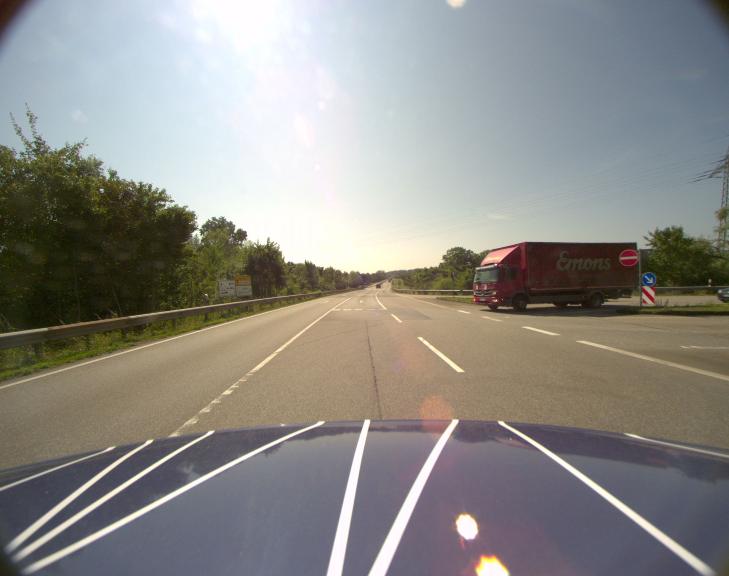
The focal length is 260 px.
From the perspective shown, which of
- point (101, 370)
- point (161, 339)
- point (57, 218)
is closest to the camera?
point (101, 370)

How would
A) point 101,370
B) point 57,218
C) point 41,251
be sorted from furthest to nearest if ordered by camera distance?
point 41,251 → point 57,218 → point 101,370

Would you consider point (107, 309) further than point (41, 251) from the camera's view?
Yes

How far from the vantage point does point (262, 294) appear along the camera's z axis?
30.2 meters

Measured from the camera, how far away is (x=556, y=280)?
13541mm

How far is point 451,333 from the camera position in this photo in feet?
27.8

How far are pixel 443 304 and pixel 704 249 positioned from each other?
3718 centimetres

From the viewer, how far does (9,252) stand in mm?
8929

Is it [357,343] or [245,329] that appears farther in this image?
[245,329]

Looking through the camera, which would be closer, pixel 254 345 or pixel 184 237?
pixel 254 345

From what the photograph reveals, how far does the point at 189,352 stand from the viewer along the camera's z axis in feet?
22.1

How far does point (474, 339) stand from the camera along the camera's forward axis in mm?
7487

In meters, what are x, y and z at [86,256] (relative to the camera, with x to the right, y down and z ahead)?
(-12.17, -1.37, 11.56)

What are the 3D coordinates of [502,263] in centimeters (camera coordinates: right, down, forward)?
(734, -129, 1382)

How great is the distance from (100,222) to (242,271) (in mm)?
15697

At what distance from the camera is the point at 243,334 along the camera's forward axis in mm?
9205

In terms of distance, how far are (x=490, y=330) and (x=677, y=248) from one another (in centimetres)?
3875

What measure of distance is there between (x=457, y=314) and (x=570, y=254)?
278 inches

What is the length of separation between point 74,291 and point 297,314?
9.08m

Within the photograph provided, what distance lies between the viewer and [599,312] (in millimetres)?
12647

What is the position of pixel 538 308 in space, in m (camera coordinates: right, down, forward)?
(10.49, 1.22, 15.58)

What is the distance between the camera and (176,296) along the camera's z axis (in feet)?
54.7

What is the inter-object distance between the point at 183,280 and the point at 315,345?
17.6 m
